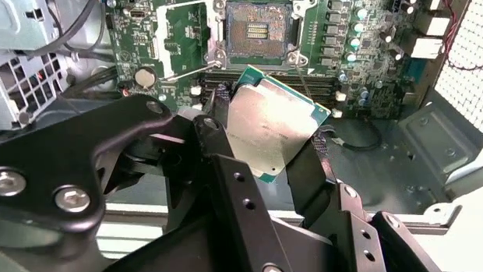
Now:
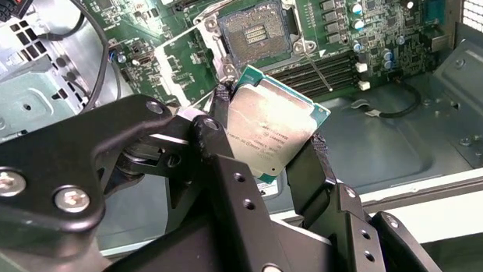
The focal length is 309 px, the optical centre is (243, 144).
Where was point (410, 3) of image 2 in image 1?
[399, 55]
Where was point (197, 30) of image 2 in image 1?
[203, 5]
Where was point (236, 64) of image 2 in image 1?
[228, 52]
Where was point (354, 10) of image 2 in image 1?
[352, 43]
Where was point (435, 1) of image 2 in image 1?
[417, 62]
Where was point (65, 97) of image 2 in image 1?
[40, 19]
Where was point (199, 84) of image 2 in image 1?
[184, 59]
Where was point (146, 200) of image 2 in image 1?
hidden
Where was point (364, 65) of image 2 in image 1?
[344, 95]
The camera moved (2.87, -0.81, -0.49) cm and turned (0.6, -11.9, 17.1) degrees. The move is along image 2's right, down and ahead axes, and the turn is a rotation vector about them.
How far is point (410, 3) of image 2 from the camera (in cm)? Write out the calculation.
Same point in image 1: (399, 55)
Lens distortion: small
With the camera's turn undone = (399, 55) rotated by (-0.6, 11.9, -17.1) degrees = (449, -10)
Parallax in x = 449 − 410 = 39 px
Pixels from centre = 449 − 243 = 206 px
Depth = (focal length × move right − pixels from centre × move ahead) / parallax = (309 × 2.87 − 206 × (-0.49)) / 39 = (886.83 − (-100.94)) / 39 = 987.77 / 39 = 25.3 cm
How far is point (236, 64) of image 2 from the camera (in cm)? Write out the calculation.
Same point in image 1: (228, 52)
Lens distortion: small
With the camera's turn undone = (228, 52) rotated by (-0.6, 11.9, -17.1) degrees = (265, 54)
Parallax in x = 265 − 236 = 29 px
Pixels from centre = 265 − 243 = 22 px
Depth = (focal length × move right − pixels from centre × move ahead) / parallax = (309 × 2.87 − 22 × (-0.49)) / 29 = (886.83 − (-10.78)) / 29 = 897.61 / 29 = 31.0 cm
